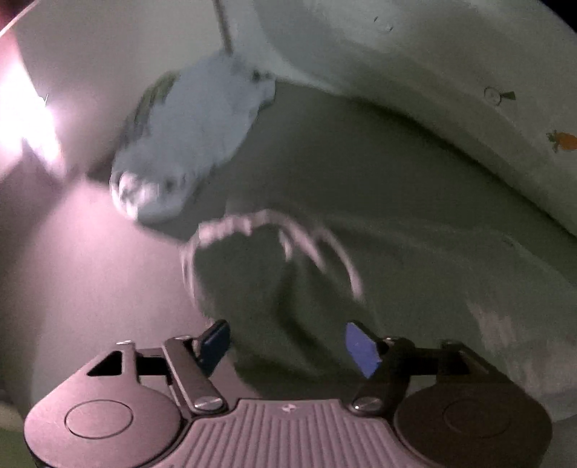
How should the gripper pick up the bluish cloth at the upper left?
Pinch a loose fold or edge of the cloth gently and lift it slowly so it doesn't drag other fabric along.
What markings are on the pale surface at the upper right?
It has small, scattered printed motifs, including an orange one near the right edge.
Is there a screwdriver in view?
No, there isn't one.
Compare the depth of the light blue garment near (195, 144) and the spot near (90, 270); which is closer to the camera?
That's the spot near (90, 270).
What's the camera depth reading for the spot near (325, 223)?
It's about 288 mm away.
